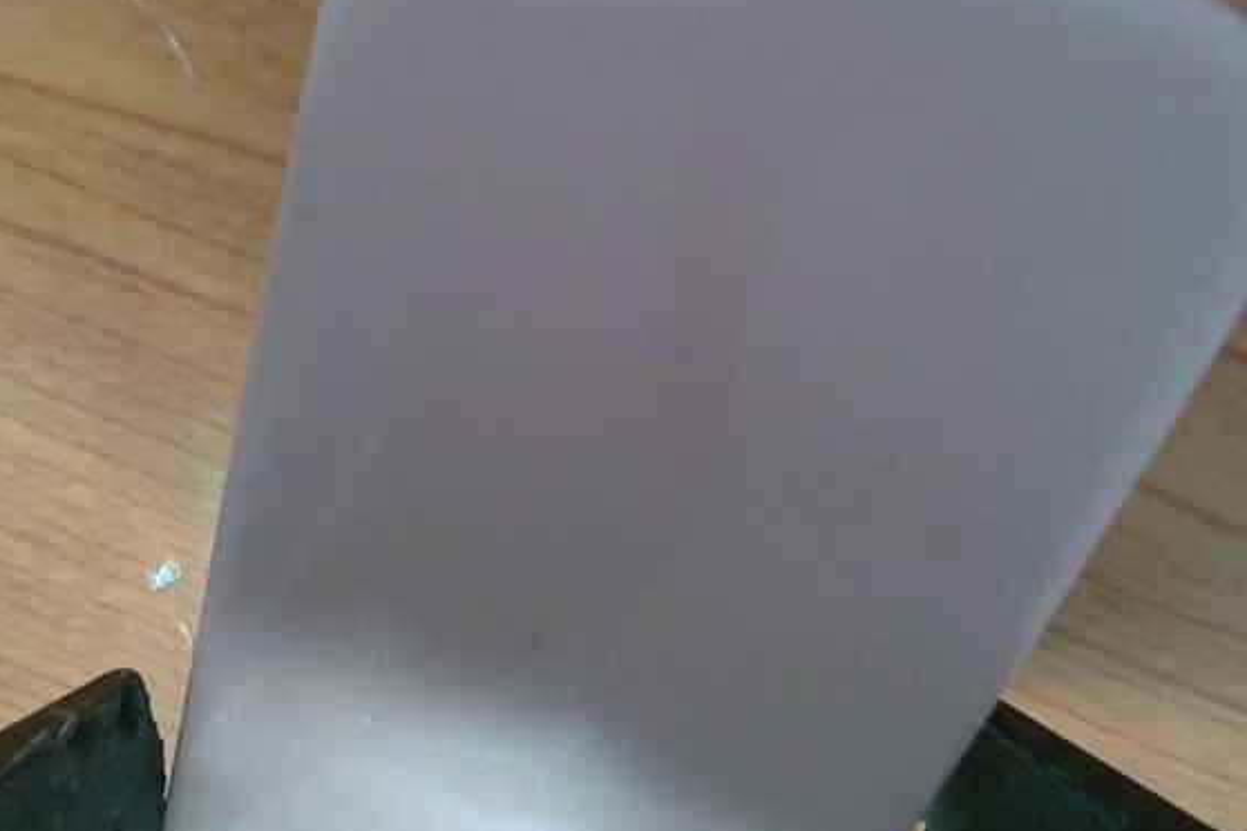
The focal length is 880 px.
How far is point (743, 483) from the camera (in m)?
0.071
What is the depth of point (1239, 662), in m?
0.097
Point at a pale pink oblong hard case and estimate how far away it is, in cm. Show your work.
Location: (758, 266)
Endpoints: (250, 370), (1103, 530)
Span in pixels = √((1103 - 250)² + (530 - 370)²) = 868 px
True span ≈ 7.1 cm
Distance from the camera = focal length · true span / span in pixels = 880 · 7.1 / 868 = 7.2 cm
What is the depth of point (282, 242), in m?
0.069
